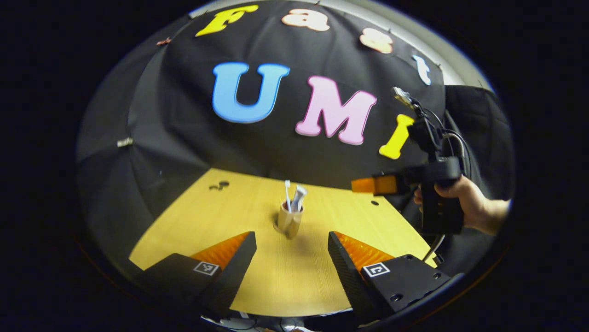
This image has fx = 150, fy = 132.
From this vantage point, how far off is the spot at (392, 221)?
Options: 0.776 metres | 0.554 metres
0.554 metres
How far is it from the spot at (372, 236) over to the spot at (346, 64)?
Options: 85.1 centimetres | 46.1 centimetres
85.1 centimetres
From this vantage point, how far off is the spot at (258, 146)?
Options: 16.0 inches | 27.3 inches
27.3 inches
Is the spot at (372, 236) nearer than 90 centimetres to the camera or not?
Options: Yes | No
Yes
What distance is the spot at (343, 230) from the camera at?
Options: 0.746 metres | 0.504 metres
0.504 metres
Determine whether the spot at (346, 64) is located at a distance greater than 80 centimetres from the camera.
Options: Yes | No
No
